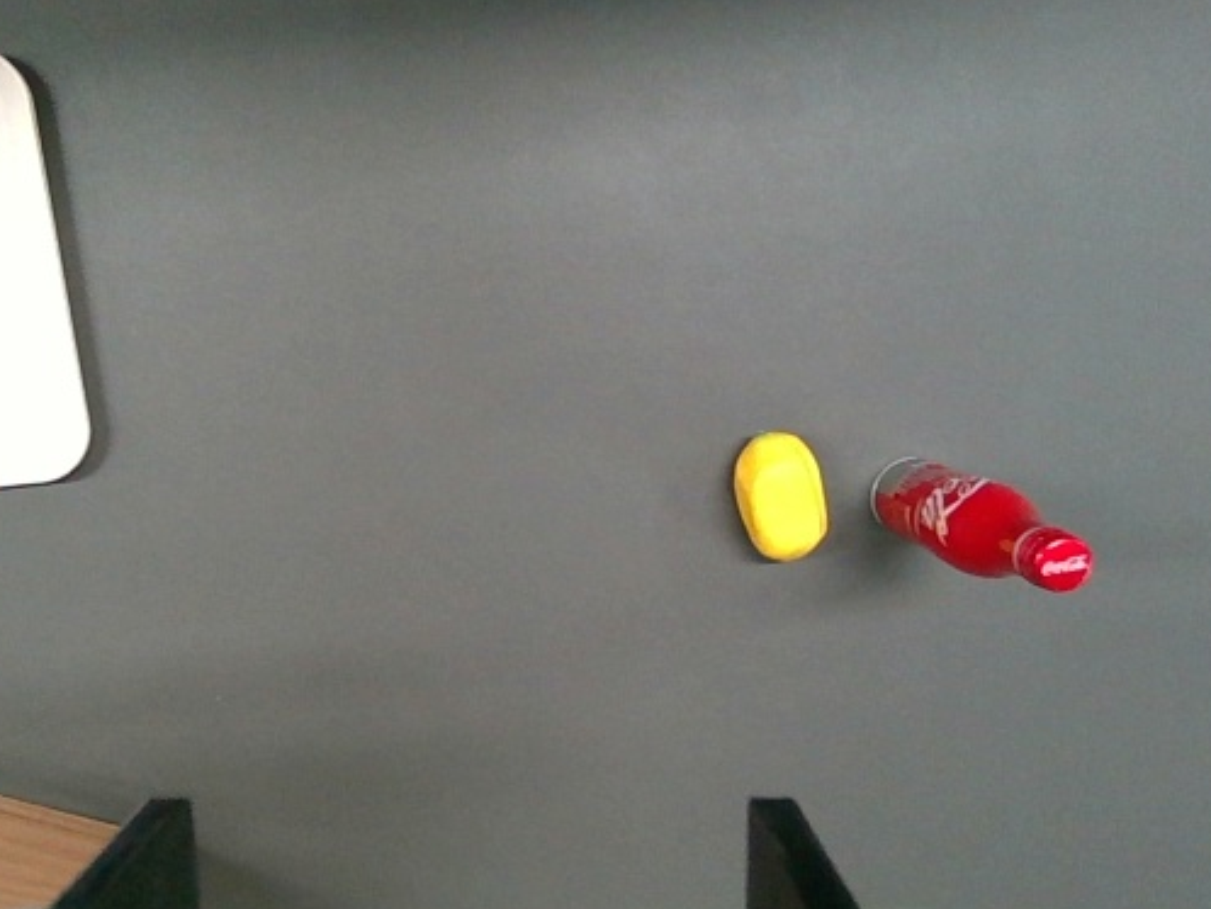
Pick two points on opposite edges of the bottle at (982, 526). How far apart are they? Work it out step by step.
True span ≈ 5.1 cm
Edge pixels: (968, 574), (997, 481)
Span in pixels = √((997 − 968)² + (574 − 481)²) = 97 px
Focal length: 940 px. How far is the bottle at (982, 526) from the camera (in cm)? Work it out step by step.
Distance from the camera = focal length × true span / span in pixels = 940 × 5.1 / 97 = 49.4 cm
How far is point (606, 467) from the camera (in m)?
0.607
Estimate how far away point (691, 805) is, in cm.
64.8
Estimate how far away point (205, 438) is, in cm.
60.2
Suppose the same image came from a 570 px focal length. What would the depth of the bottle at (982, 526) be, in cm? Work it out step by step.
Distance from the camera = focal length × true span / span in pixels = 570 × 5.1 / 97 = 30.0 cm
